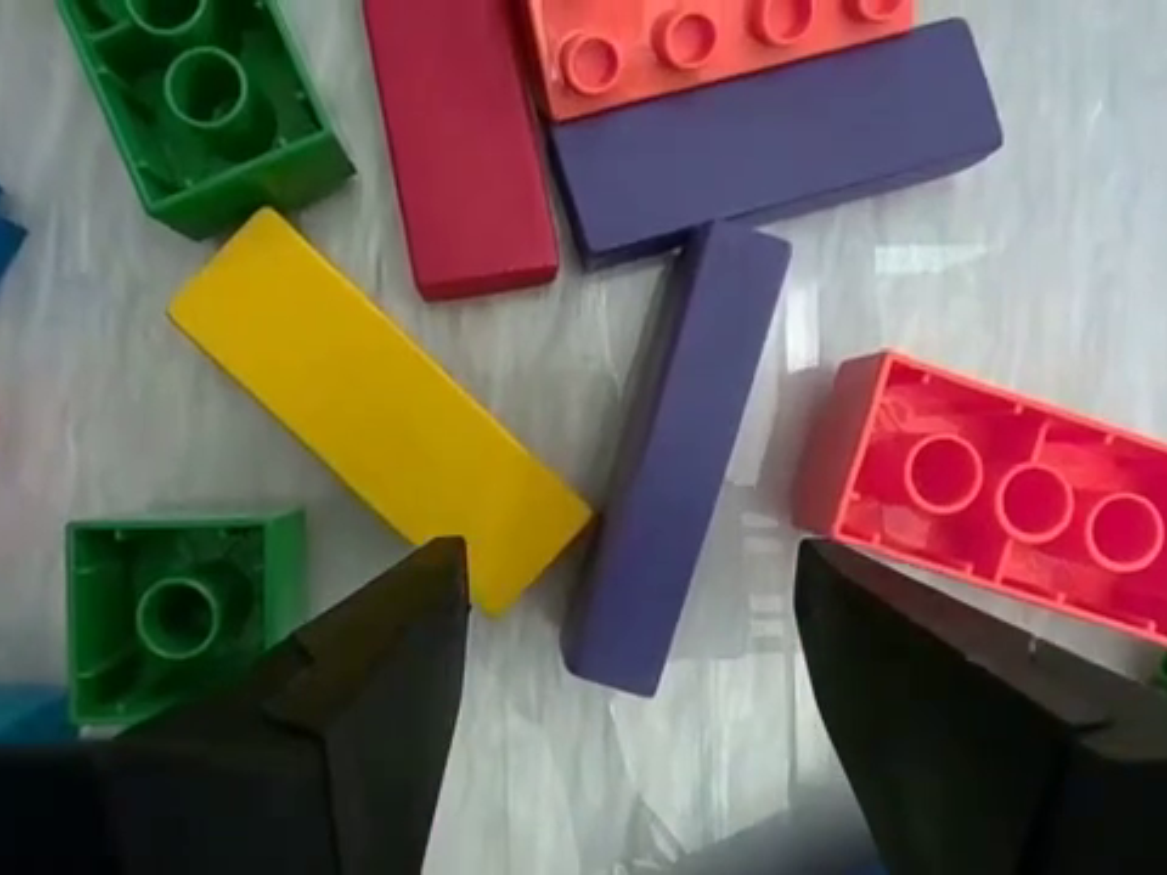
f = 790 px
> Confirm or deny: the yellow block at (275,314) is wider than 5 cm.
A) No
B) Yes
A) No
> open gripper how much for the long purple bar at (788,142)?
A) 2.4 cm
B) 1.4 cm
A) 2.4 cm
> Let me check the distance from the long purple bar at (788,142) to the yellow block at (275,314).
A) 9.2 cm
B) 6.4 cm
A) 9.2 cm
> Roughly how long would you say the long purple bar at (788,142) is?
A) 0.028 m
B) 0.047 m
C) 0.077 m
C) 0.077 m
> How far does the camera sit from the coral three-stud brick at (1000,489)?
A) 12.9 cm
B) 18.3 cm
A) 12.9 cm
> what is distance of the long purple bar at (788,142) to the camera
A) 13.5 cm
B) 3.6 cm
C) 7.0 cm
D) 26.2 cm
A) 13.5 cm
